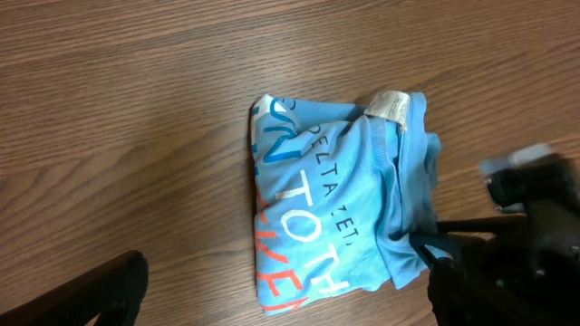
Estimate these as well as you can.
How far are the tips of the gripper jaws from the white tag? Report lengths in millimeters. Answer: 211
How far past the fingertips, in the pointing direction, is the light sky-blue soft T-shirt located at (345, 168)? Report lengths in millimeters. Answer: 159
Should the TCP slide left or right to align with the light sky-blue soft T-shirt? Answer: right
